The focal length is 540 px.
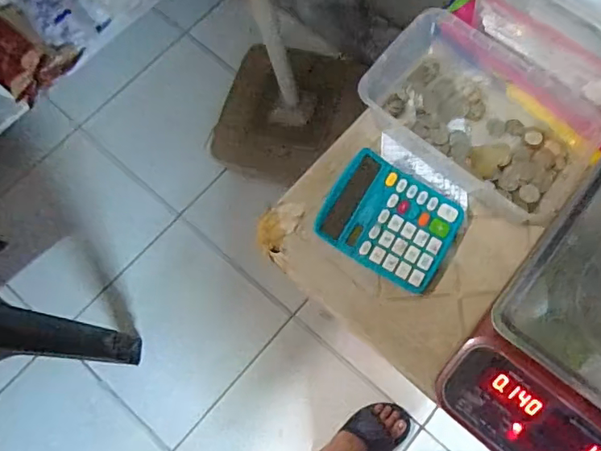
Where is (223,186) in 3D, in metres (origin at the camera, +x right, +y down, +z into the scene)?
(-0.184, -0.102, 1.440)

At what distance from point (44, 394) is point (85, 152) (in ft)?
1.918

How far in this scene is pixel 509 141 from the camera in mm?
630

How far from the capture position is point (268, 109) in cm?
140.5

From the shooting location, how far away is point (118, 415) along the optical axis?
1.328 m

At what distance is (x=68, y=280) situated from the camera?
150.2 cm

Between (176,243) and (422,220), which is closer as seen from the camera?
(422,220)

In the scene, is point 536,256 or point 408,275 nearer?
point 536,256

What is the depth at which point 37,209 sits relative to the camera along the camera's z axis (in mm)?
1460

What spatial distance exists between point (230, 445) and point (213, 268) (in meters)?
0.422

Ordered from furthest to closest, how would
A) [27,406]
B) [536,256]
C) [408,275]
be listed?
[27,406] → [408,275] → [536,256]

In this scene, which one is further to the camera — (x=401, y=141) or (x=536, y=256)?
(x=401, y=141)

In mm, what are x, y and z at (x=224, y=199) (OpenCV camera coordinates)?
(-181, -68, 1432)

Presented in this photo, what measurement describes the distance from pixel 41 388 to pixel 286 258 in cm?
95.1

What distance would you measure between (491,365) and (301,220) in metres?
0.270

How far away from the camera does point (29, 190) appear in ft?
4.865

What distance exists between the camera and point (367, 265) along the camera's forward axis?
23.64 inches

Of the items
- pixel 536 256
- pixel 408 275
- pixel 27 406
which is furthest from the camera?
pixel 27 406

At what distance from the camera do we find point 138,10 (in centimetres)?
143.3

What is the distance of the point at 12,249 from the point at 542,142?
4.157ft

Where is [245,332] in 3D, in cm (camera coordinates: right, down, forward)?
(-12.5, 26.8, 140.1)

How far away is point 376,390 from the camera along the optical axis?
4.234 ft

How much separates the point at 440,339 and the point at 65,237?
1.169 m
